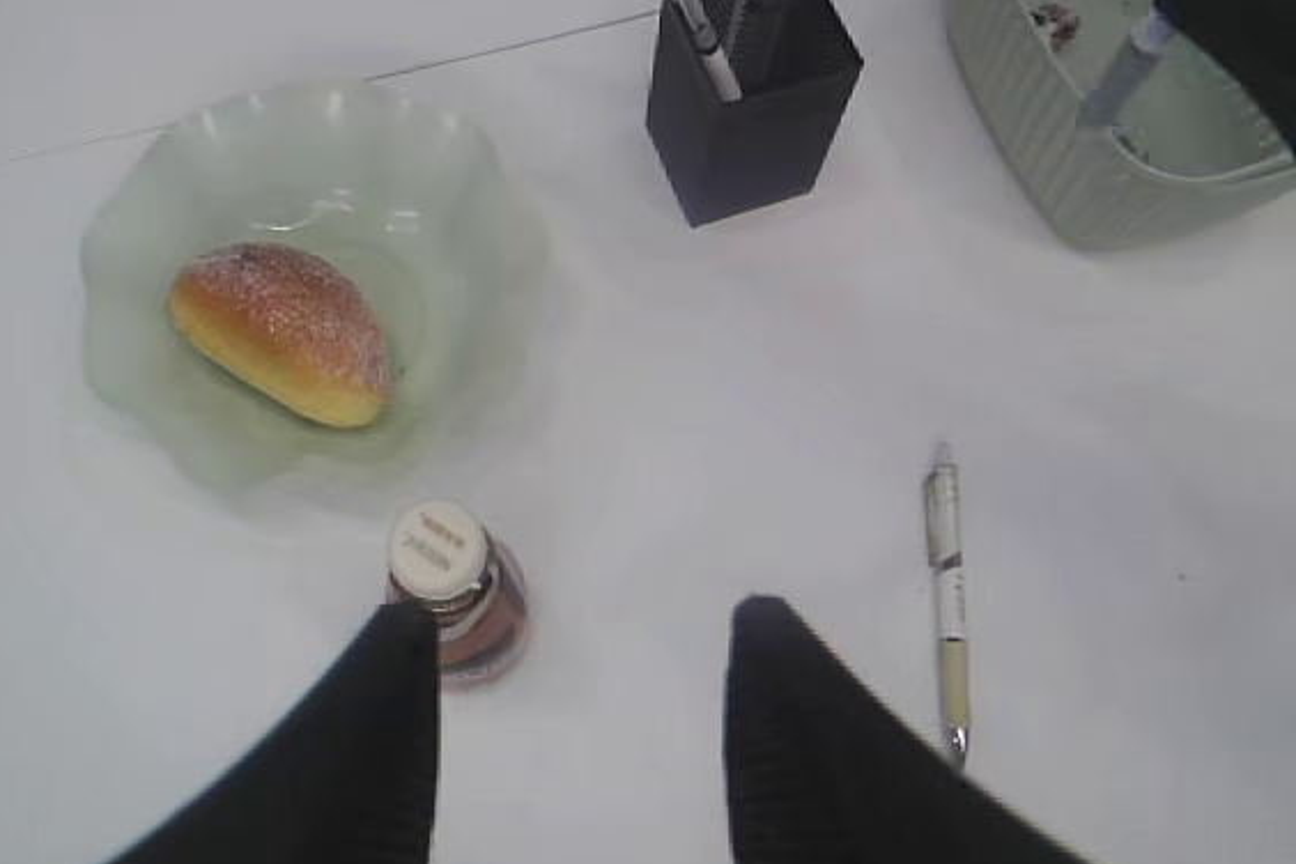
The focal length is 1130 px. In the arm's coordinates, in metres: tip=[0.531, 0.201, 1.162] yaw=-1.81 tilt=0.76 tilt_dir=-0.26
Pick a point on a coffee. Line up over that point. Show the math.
Coffee: pixel (449, 589)
Where the gripper would land: (542, 809)
Error right in the picture ≈ -0.032 m
Error up in the picture ≈ 0.061 m
Picture right, in the arm's axes = (cos(yaw), sin(yaw)) = (cos(-1.81), sin(-1.81)) = (-0.237, -0.972)
Picture up, in the arm's axes = (-sin(yaw), cos(yaw)) = (0.972, -0.237)
Move = error right × picture right + error up × picture up = -0.032 × (-0.237, -0.972) + 0.061 × (0.972, -0.237) = (0.067, 0.017) m
Goal = tip + move = (0.531, 0.201) + (0.067, 0.017) = (0.598, 0.218) m
Length of the move = √(0.067² + 0.017²) = 0.069 m
Lined up to begin with (within 0.02 m)? 0.069 ≥ 0.02, so no
